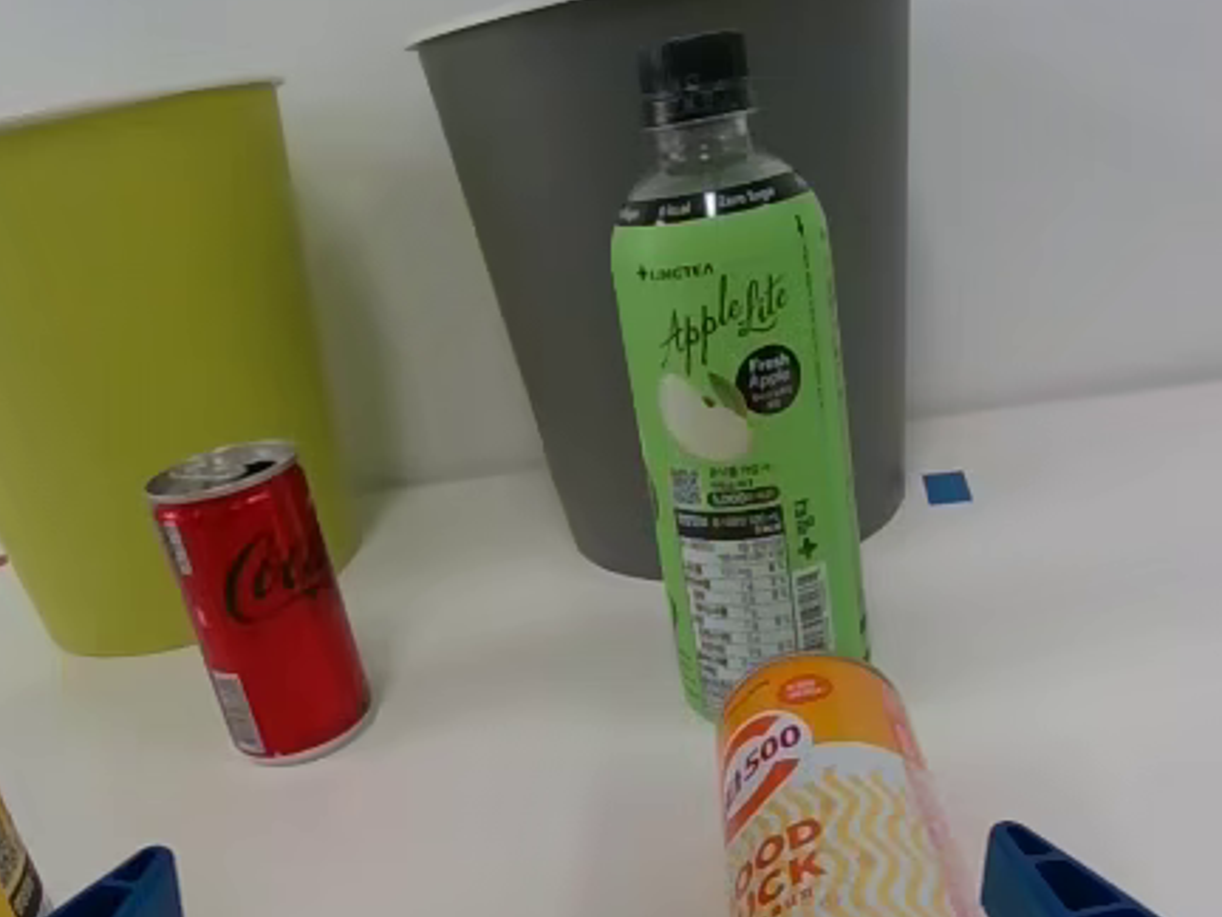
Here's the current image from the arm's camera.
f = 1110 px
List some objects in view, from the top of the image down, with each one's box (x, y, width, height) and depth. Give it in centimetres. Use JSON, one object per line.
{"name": "green plastic bottle", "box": [611, 34, 255, 682], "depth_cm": 29.6}
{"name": "red soda can", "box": [147, 442, 224, 322], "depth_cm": 35.7}

